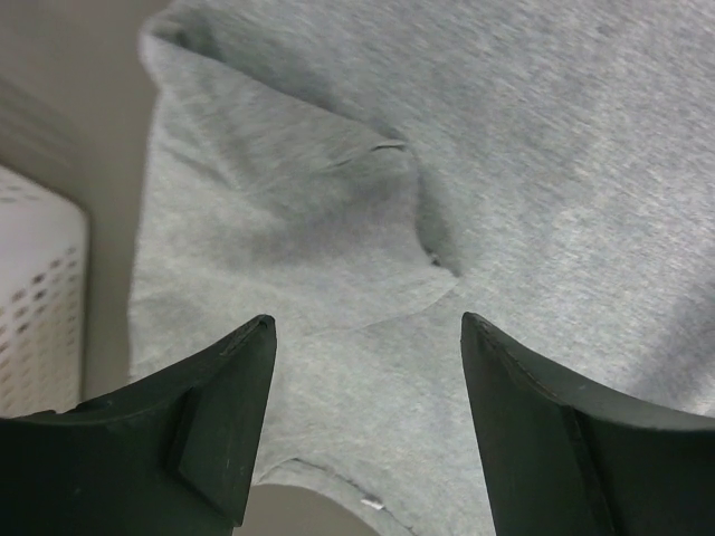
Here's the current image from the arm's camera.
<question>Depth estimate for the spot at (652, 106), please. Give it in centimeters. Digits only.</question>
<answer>14.9</answer>
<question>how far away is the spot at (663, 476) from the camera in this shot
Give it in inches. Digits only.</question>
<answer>2.0</answer>
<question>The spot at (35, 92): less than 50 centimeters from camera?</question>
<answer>Yes</answer>
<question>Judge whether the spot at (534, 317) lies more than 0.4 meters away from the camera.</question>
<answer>No</answer>
